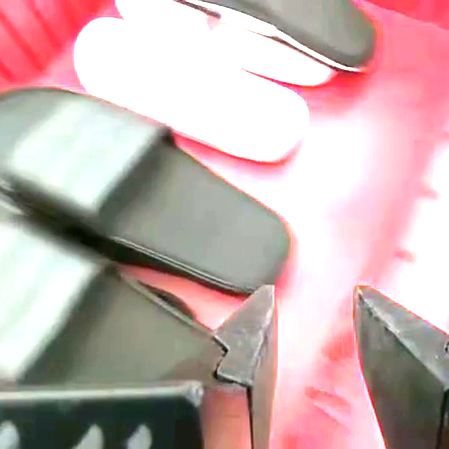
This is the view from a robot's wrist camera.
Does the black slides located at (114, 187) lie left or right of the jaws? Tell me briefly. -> left
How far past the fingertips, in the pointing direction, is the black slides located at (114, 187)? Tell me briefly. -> 15.9 cm along the approach axis.
